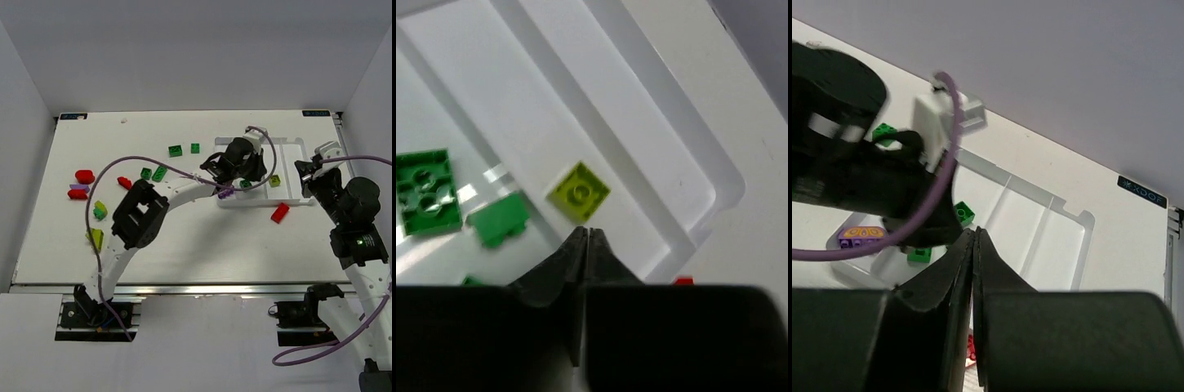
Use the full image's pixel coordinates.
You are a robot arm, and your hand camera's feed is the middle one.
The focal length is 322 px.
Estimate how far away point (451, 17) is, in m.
0.23
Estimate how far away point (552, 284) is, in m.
0.08
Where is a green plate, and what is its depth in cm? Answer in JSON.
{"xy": [420, 192], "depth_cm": 18.2}
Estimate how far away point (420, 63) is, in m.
0.21
